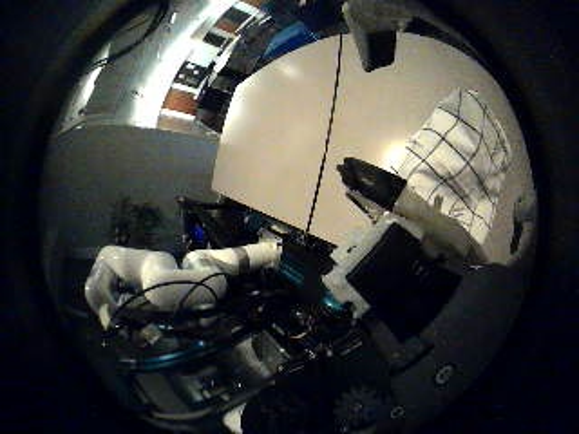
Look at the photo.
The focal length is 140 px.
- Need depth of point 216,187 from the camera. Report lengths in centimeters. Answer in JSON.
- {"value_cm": 83.5}
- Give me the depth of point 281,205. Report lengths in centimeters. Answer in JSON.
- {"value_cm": 44.9}
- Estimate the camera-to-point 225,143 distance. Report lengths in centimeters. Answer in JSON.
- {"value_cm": 78.1}
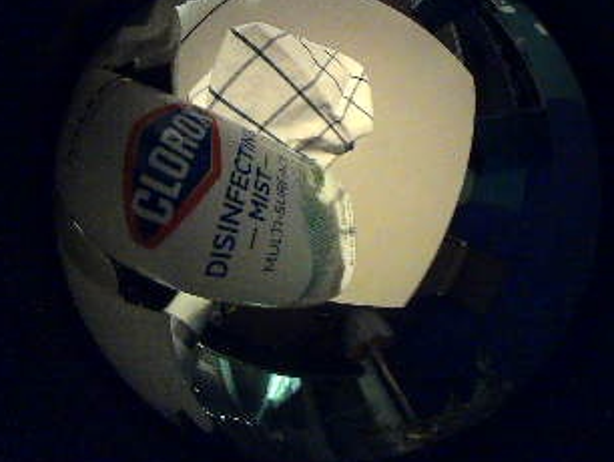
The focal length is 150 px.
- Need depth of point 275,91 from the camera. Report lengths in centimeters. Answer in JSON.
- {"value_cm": 10.3}
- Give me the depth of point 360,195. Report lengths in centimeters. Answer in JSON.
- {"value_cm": 25.2}
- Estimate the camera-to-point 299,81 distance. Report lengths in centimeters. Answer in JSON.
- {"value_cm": 9.7}
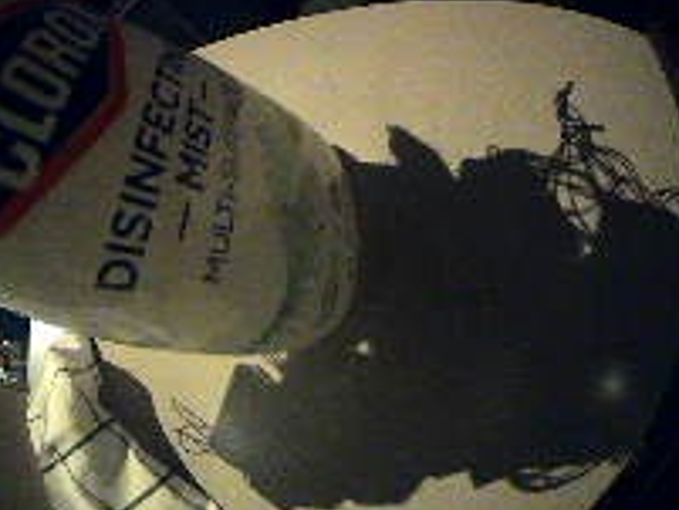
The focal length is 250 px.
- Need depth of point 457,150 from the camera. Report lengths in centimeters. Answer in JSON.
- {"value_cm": 10.6}
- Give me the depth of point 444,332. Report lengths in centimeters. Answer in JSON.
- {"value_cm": 10.1}
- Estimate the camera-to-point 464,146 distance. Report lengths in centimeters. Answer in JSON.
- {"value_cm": 10.5}
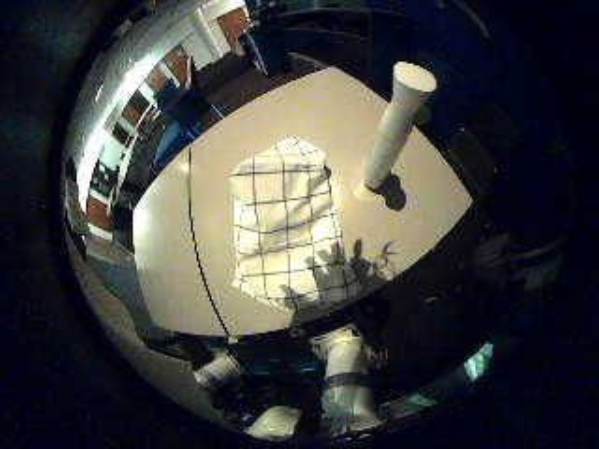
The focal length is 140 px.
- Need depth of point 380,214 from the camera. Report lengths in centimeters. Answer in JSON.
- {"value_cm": 31.4}
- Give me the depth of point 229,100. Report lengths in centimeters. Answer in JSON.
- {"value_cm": 219.6}
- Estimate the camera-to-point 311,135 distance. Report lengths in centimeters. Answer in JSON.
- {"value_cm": 43.0}
